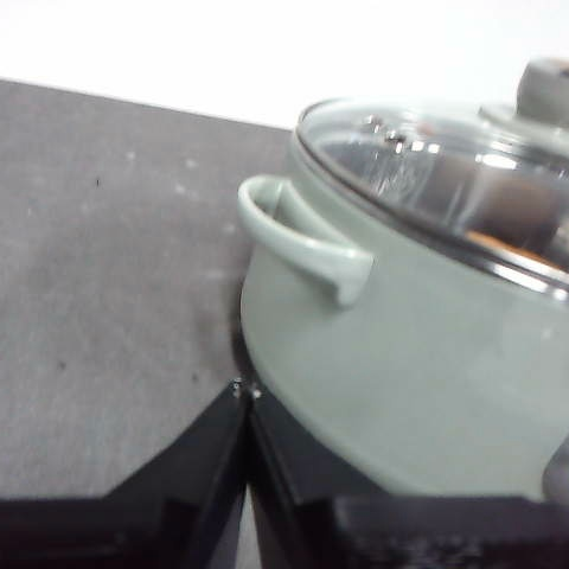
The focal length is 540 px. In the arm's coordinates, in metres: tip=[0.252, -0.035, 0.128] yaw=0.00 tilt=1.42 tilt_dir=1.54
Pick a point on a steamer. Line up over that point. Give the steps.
Steamer: at (415, 357)
Going straight down, the gripper lands: below the image
Offset right in the image ≈ 0.073 m
Offset up in the image ≈ 0.066 m
Image right, in the arm's axes = (cos(yaw), sin(yaw)) = (cos(0.00), sin(0.00)) = (1.000, 0.000)
Image up, in the arm's axes = (-sin(yaw), cos(yaw)) = (0.000, 1.000)
Move = offset right × image right + offset up × image up = 0.073 × (1.000, 0.000) + 0.066 × (0.000, 1.000) = (0.073, 0.066) m
Target = tip + move = (0.252, -0.035) + (0.073, 0.066) = (0.325, 0.031) m
Distance to move = √(0.073² + 0.066²) = 0.098 m
Already lined up (within 0.02 m)? 0.098 ≥ 0.02, so no
